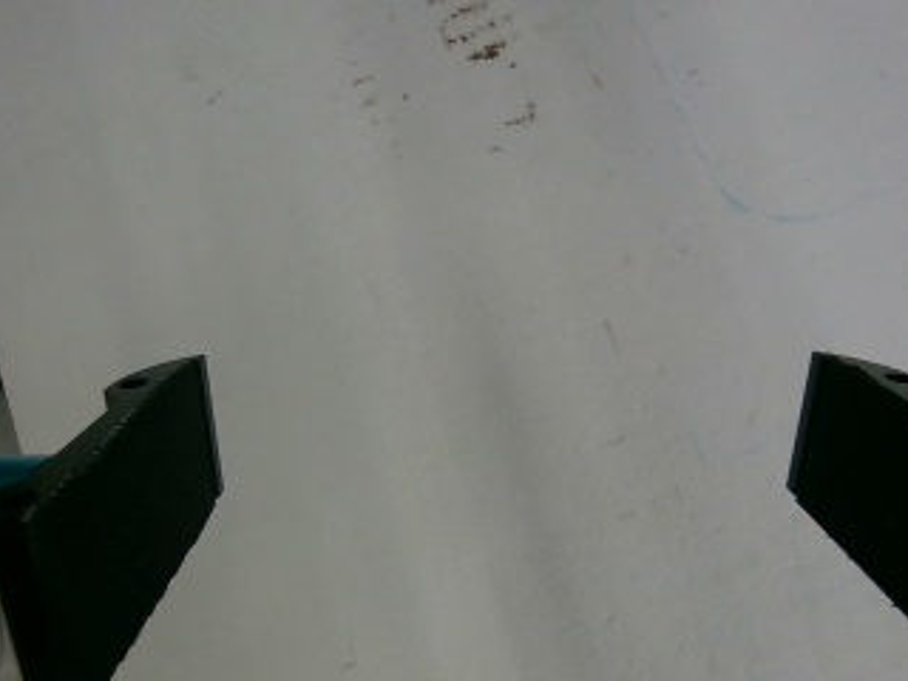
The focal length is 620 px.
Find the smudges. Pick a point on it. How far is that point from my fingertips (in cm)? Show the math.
Where the fingertips would meet: pixel (484, 375), depth ≈ 11.2 cm
Smudges: pixel (472, 35), depth ≈ 26.3 cm
Ahead = object depth - fingertip depth = 26.3 - 11.2 = 15.1 cm
Right of the fingertips ≈ 0.7 cm
Down from the fingertips ≈ -13.6 cm
Distance = √(ahead² + right² + down²) = √(15.1² + 0.7² + (-13.6)²) = 20.3 cm
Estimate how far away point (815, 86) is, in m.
0.249
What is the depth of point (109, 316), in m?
0.255
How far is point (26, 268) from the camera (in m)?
0.261
